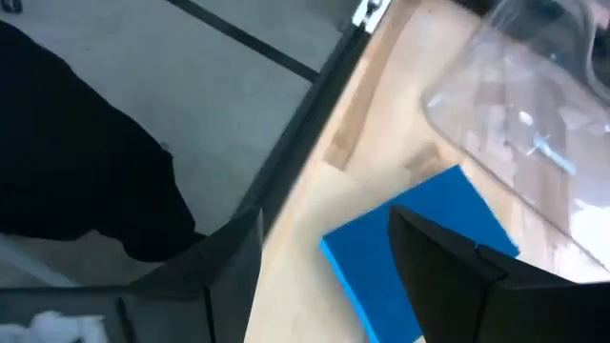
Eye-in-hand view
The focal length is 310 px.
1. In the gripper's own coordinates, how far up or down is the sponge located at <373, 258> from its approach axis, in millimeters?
The up/down move of the end effector in its own frame that lines it up with the sponge located at <373, 258> is 41 millimeters down.
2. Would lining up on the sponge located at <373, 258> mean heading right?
Yes.
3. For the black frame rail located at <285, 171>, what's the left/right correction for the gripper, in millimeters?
Roughly 21 millimeters left for the black frame rail located at <285, 171>.
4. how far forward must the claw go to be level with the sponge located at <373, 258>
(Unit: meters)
0.036 meters.
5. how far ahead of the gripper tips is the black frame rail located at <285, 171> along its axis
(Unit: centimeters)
6.9 centimeters more.
